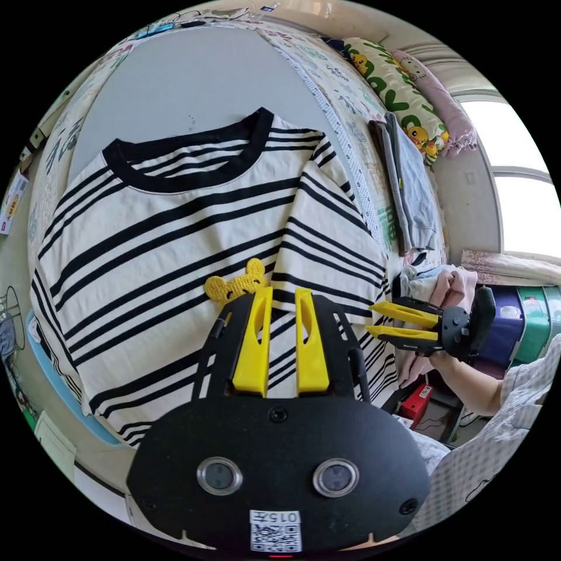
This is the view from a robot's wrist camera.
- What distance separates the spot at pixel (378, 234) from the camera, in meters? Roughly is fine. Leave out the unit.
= 0.30
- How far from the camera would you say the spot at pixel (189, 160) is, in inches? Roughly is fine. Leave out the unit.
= 5
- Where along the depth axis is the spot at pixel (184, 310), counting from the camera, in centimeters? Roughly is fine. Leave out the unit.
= 14
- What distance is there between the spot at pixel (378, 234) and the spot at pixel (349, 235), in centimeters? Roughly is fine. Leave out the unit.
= 12
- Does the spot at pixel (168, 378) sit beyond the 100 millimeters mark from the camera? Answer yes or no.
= yes
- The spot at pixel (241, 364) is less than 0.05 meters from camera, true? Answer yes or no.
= no
